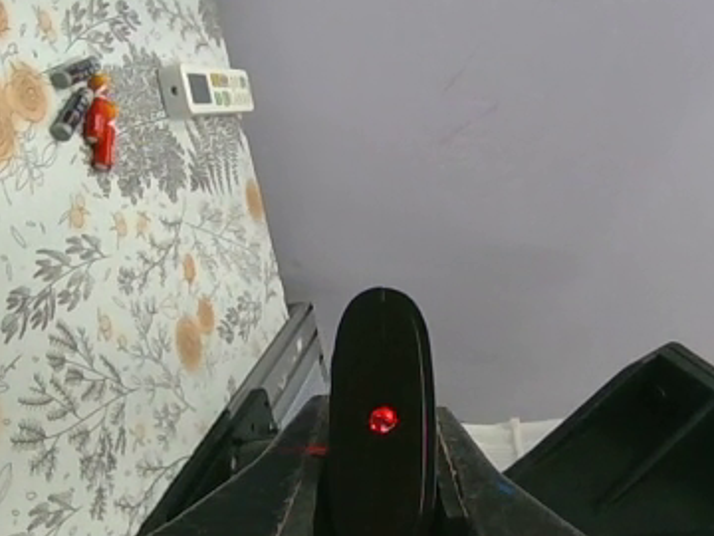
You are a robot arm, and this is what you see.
Prompt: what is the distance from camera to the spot at pixel (x=359, y=211) minus the distance to the spot at pixel (x=110, y=274)
Response: 33.7 cm

Prompt: The small white remote seen at (x=207, y=88) and the spot at pixel (x=560, y=415): which is further from the camera?
Response: the spot at pixel (x=560, y=415)

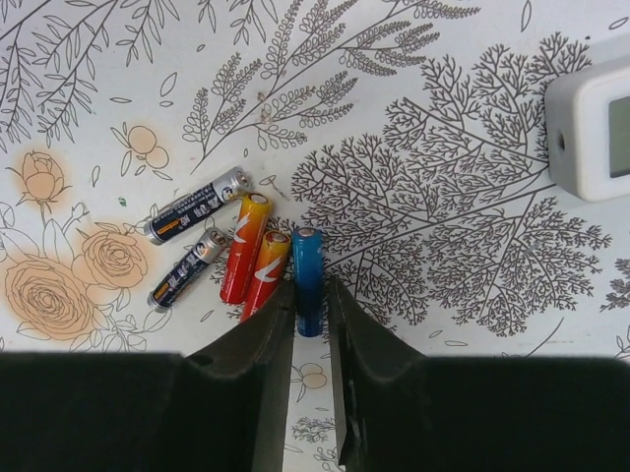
Prompt: The blue battery seen at (x=307, y=269) and the spot at pixel (x=612, y=115): which is further from the camera?
Response: the blue battery seen at (x=307, y=269)

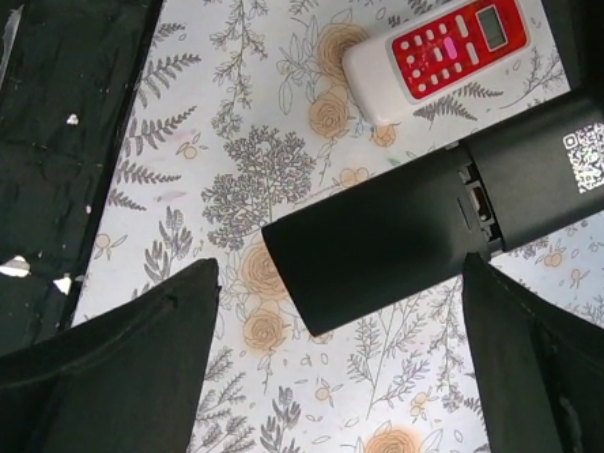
Prompt: The remote seen at (x=453, y=214) and the spot at pixel (x=216, y=191): which is further from the camera?
Response: the spot at pixel (x=216, y=191)

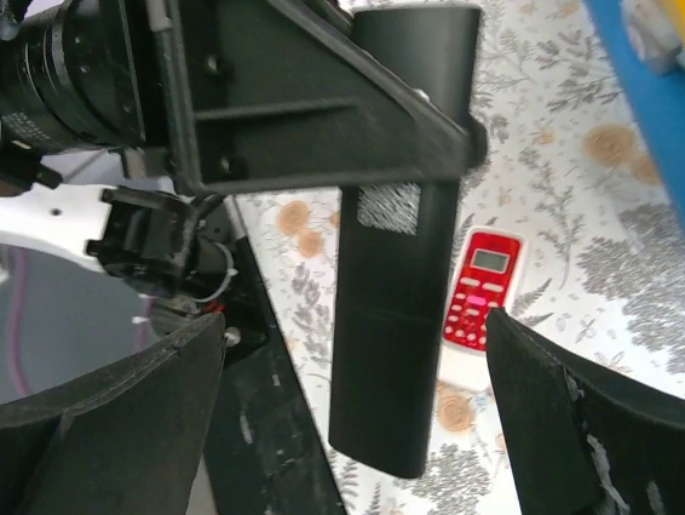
Prompt: The spot at pixel (x=232, y=436) and the remote control seen at (x=396, y=320): which is further from the camera?
Response: the spot at pixel (x=232, y=436)

